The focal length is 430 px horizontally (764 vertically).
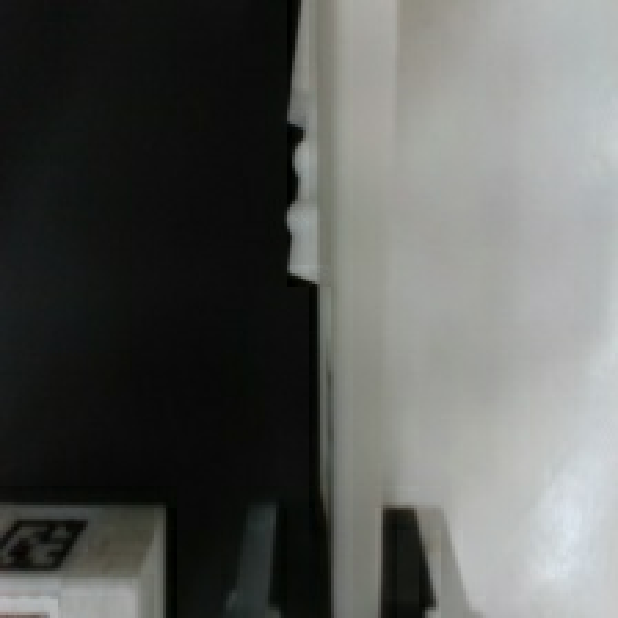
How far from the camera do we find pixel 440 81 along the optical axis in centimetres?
12.3

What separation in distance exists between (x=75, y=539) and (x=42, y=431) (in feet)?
0.080

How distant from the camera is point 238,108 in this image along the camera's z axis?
0.132m

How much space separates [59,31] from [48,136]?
0.057 feet

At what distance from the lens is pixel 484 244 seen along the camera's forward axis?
0.127 metres

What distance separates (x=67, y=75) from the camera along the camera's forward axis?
12.7 centimetres

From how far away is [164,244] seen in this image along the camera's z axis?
0.431 ft

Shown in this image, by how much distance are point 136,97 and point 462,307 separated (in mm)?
102

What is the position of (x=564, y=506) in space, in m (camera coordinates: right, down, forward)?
(0.076, 0.034, 0.133)

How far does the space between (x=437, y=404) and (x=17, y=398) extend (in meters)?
0.124

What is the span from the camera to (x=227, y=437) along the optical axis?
13.6 centimetres

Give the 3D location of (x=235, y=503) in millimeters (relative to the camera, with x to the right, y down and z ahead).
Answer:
(-24, 35, 137)

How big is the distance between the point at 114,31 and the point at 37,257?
44mm

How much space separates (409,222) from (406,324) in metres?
0.017

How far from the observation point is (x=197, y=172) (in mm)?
131

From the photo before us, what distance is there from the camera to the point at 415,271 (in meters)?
0.126

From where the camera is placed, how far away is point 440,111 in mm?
123

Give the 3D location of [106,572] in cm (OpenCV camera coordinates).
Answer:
(-5.1, 3.7, 10.8)
